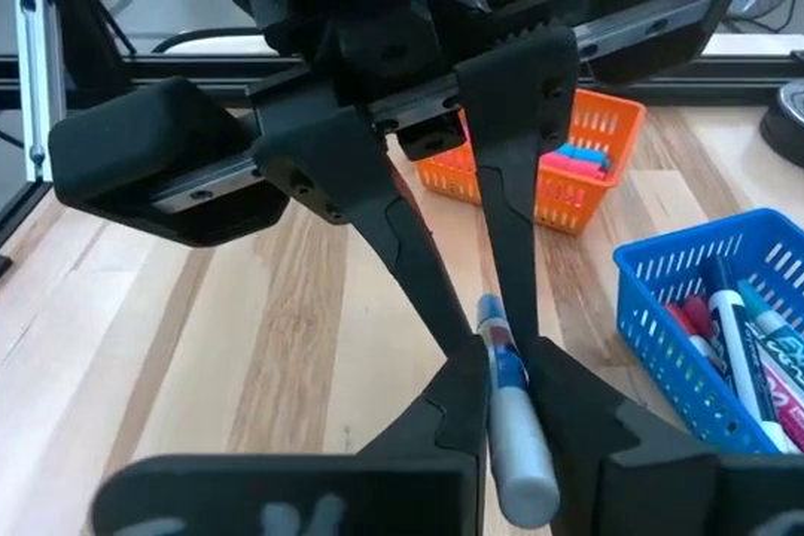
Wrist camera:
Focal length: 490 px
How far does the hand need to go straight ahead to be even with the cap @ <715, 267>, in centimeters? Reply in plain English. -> Looking down the gripper's axis, the fingertips are behind the cap @ <715, 267> by 16.0 centimeters.
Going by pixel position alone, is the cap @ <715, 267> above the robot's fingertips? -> Yes.
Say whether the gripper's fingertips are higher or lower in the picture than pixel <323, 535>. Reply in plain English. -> In the picture, the gripper's fingertips appear higher than pixel <323, 535>.
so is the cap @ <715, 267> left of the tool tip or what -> no
